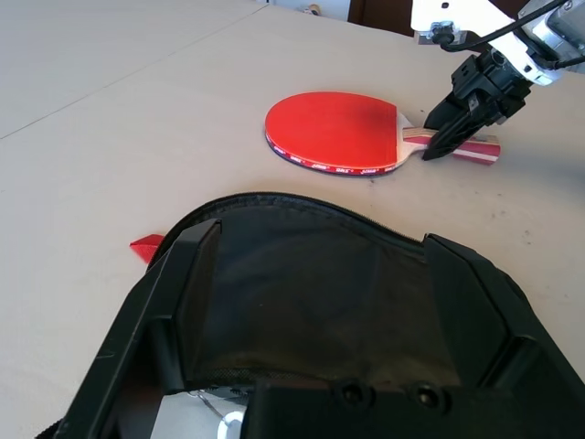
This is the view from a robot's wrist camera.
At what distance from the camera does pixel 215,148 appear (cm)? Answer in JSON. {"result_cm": 37.0}
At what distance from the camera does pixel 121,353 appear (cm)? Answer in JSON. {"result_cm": 6.9}
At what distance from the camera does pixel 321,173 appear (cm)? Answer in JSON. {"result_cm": 35.3}
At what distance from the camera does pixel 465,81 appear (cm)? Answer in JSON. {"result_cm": 31.9}
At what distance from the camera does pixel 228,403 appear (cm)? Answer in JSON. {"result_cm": 21.1}
